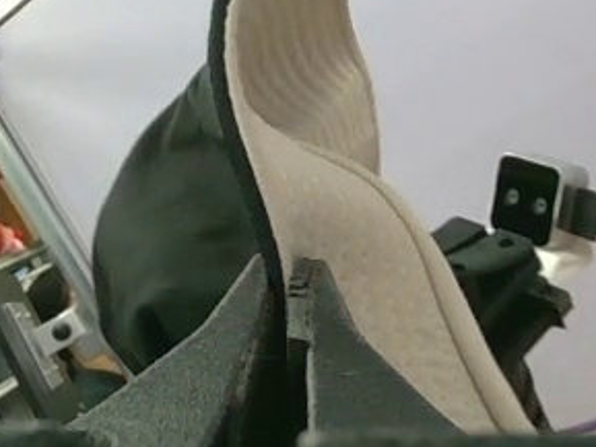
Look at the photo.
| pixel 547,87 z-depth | 84.8 centimetres |
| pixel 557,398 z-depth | 92.6 centimetres |
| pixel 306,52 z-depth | 16.8 centimetres |
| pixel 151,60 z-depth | 99.7 centimetres |
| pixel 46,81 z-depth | 105.6 centimetres |
